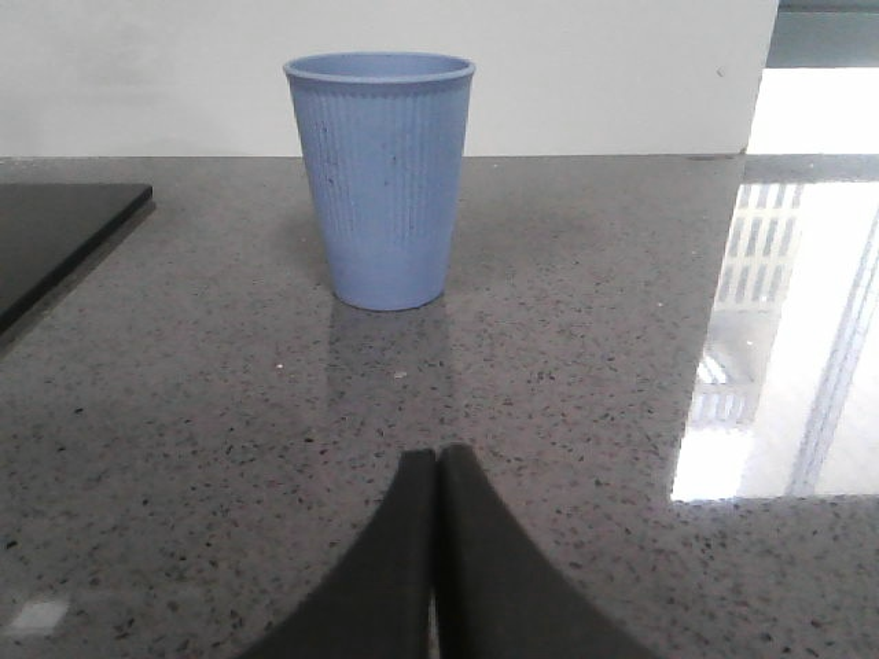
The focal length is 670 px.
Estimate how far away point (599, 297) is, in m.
0.340
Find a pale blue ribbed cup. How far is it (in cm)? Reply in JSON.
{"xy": [382, 180], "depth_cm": 28.1}
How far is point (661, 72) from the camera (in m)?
0.550
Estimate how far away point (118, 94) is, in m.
0.537
